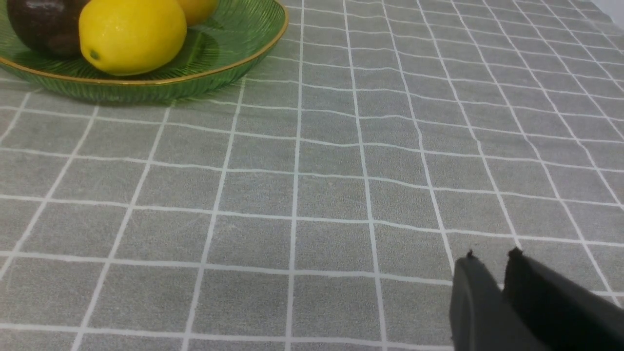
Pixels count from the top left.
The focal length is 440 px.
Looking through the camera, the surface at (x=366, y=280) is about 24.6 centimetres away.
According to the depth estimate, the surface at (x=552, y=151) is 36.7 centimetres from the camera.
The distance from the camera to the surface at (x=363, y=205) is 28.8 centimetres.
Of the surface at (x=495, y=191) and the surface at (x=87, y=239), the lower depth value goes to the surface at (x=87, y=239).
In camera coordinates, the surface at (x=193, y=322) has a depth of 21.4 centimetres.
